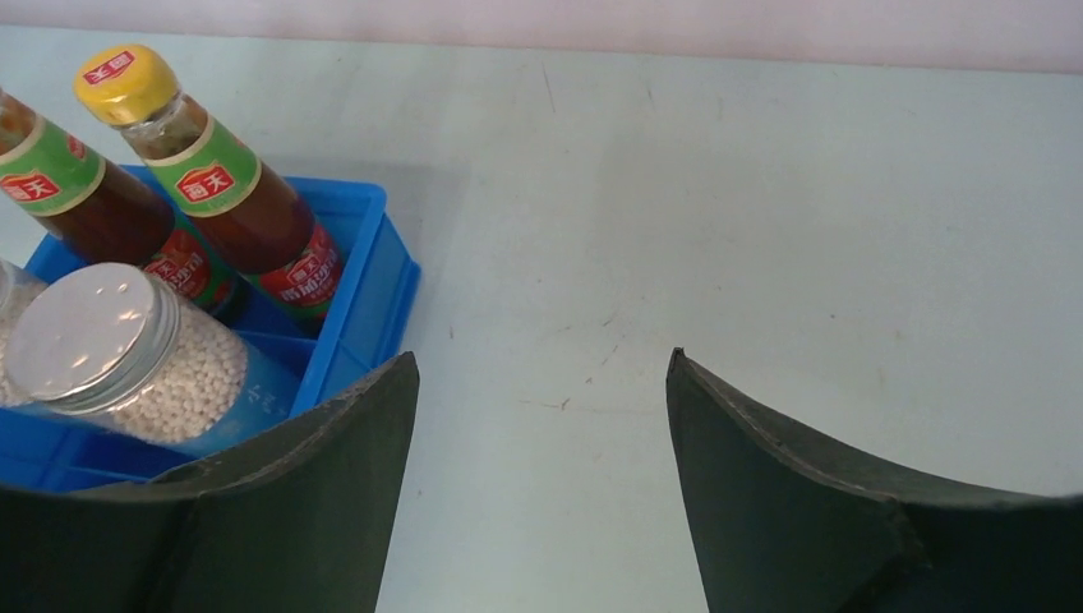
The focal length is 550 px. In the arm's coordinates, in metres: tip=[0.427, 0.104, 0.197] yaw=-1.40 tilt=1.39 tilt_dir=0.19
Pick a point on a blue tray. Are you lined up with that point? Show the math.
Blue tray: pixel (61, 456)
Where the gripper would land if lowered vertically: (575, 490)
Gap right in the image ≈ -0.292 m
Gap up in the image ≈ 0.016 m
Image right, in the arm's axes = (cos(yaw), sin(yaw)) = (cos(-1.40), sin(-1.40)) = (0.170, -0.985)
Image up, in the arm's axes = (-sin(yaw), cos(yaw)) = (0.985, 0.170)
Move = gap right · image right + gap up · image up = -0.292 · (0.170, -0.985) + 0.016 · (0.985, 0.170) = (-0.034, 0.290) m
Target = tip + move = (0.427, 0.104) + (-0.034, 0.290) = (0.393, 0.394) m
Length of the move = √((-0.034)² + 0.290²) = 0.292 m
Lined up (within 0.02 m)? 0.292 ≥ 0.02, so no
